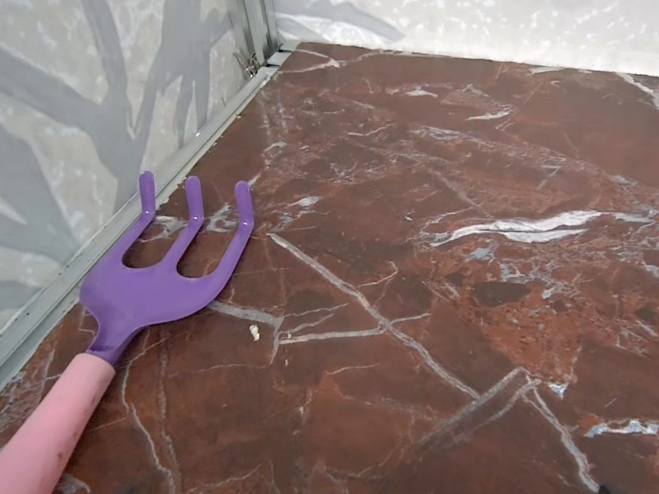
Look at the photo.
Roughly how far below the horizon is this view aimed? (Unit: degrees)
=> 45
